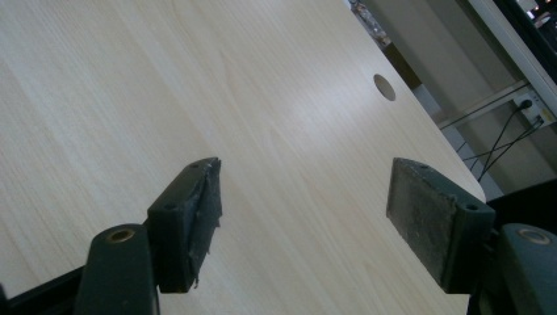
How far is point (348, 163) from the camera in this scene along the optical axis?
0.305m

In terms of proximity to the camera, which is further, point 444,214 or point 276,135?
point 276,135

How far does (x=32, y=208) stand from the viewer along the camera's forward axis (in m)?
0.139

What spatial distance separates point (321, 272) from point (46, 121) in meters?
0.207

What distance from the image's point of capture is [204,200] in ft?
0.280

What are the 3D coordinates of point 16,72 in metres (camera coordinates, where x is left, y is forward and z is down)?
(0.148, 0.160, -0.048)

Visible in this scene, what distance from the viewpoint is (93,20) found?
0.665 ft

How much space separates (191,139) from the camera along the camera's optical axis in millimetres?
206

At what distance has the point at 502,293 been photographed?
6.2 cm

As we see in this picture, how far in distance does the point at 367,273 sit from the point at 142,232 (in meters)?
0.231

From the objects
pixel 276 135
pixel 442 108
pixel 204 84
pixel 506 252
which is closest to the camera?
pixel 506 252

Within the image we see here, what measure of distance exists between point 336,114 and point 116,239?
295mm

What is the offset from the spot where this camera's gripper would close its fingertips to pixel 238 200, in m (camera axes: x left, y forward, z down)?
(0.038, 0.095, 0.025)

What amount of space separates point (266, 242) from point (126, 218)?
93 millimetres

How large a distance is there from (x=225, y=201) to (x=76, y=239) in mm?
87

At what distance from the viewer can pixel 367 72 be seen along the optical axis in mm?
430

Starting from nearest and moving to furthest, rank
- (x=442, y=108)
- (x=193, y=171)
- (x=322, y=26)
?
(x=193, y=171)
(x=322, y=26)
(x=442, y=108)

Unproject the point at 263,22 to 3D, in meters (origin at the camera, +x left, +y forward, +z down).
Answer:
(0.017, 0.327, -0.154)

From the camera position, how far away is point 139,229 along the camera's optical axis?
6.8 centimetres

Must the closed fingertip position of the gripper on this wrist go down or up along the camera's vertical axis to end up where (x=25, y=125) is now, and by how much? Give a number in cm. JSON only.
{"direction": "up", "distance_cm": 2.4}

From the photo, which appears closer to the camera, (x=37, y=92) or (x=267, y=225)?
(x=37, y=92)

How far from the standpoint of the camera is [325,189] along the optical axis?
0.871ft

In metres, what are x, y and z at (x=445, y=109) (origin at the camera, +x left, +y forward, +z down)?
(-0.767, 1.297, -0.218)

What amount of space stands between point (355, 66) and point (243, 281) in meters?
0.344

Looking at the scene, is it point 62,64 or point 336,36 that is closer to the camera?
point 62,64

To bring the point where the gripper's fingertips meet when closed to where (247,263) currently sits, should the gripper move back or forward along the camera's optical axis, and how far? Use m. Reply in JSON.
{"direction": "forward", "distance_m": 0.078}

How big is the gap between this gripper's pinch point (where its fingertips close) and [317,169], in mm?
162
